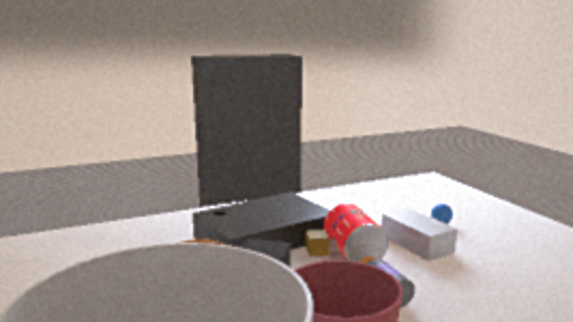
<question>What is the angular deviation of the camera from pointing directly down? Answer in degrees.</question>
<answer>75°</answer>
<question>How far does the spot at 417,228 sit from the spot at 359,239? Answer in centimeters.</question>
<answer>12.1cm</answer>
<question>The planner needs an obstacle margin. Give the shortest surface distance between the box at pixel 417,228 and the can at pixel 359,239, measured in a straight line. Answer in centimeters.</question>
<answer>3.9cm</answer>
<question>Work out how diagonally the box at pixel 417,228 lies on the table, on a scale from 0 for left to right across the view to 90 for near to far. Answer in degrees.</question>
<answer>60°</answer>
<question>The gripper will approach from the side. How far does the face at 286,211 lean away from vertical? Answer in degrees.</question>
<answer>90°</answer>
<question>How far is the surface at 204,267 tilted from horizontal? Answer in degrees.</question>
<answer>89°</answer>
